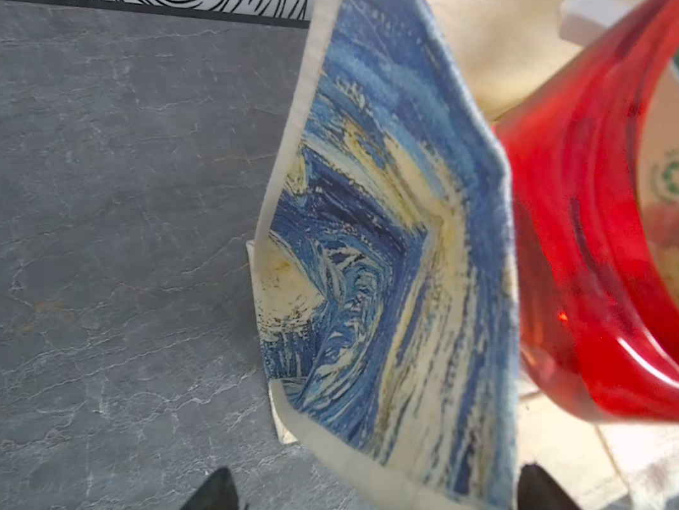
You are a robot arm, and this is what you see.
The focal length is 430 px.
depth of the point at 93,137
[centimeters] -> 37.6 centimeters
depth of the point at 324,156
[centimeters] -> 16.3 centimeters
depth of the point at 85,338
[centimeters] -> 31.5 centimeters
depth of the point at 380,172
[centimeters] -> 13.6 centimeters
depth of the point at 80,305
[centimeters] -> 32.2 centimeters
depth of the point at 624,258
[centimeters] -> 8.3 centimeters
